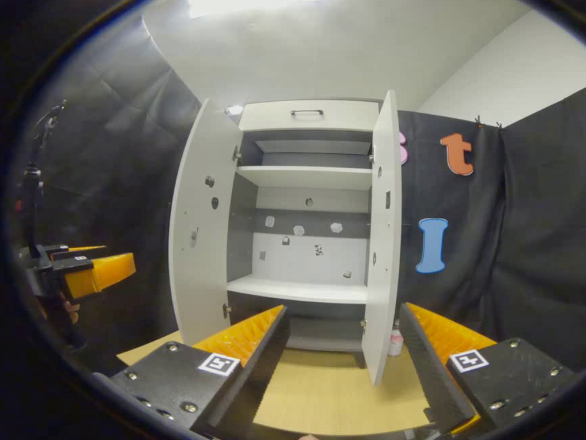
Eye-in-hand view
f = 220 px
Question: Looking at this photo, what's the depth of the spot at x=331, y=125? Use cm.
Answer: Close to 69 centimeters.

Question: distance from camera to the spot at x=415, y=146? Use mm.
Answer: Maybe 951 millimeters.

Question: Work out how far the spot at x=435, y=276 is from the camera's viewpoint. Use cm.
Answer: Roughly 90 centimeters.

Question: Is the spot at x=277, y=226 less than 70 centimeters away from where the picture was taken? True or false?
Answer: False

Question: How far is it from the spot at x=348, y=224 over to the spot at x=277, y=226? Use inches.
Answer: Close to 13 inches.

